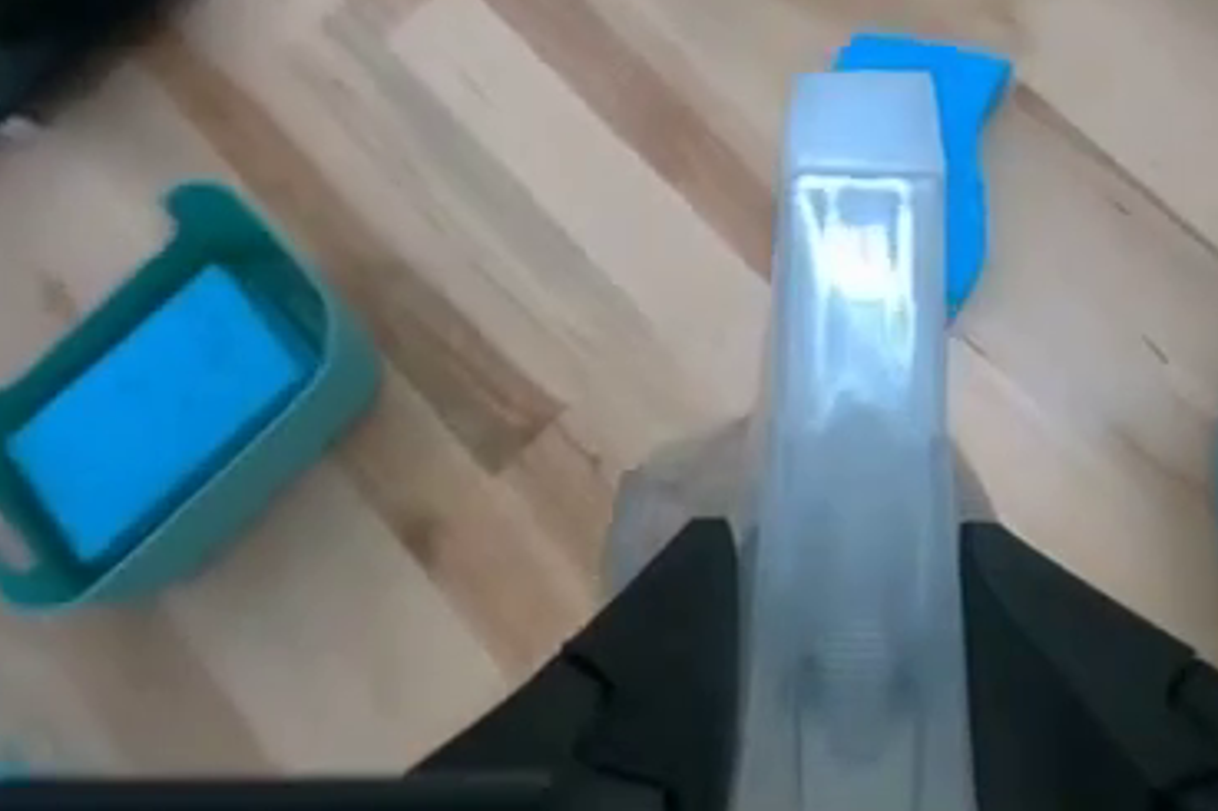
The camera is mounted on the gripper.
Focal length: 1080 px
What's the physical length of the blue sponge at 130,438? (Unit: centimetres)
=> 10.6
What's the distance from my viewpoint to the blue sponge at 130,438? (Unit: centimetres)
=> 40.4
